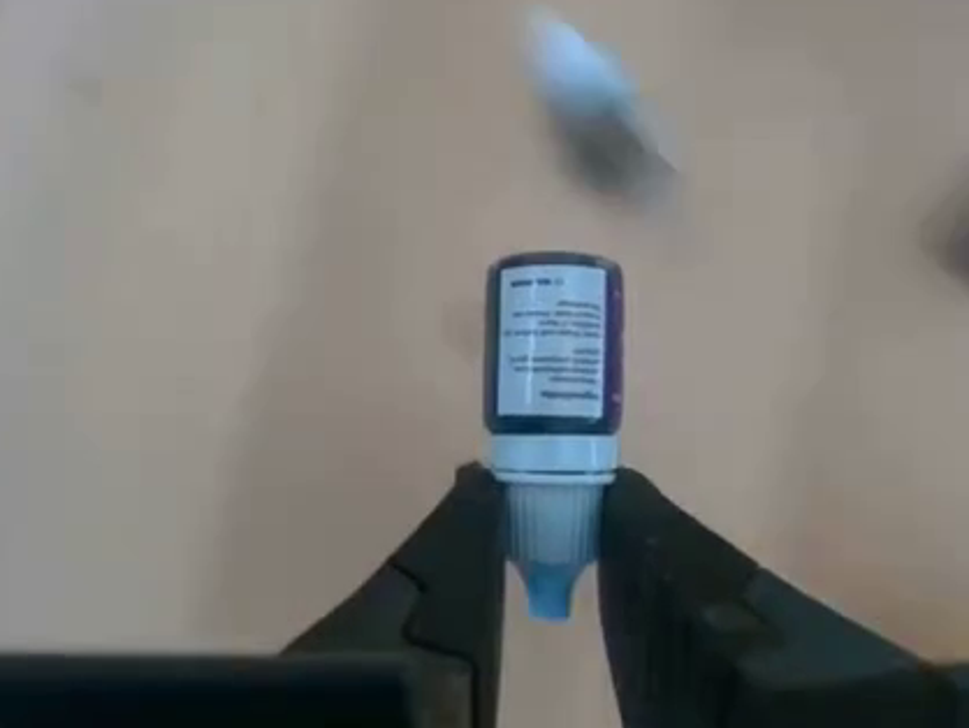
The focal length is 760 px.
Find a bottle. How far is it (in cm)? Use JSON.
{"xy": [552, 304], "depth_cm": 9.5}
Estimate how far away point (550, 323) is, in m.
0.10
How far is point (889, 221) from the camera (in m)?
0.22
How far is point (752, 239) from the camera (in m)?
0.21
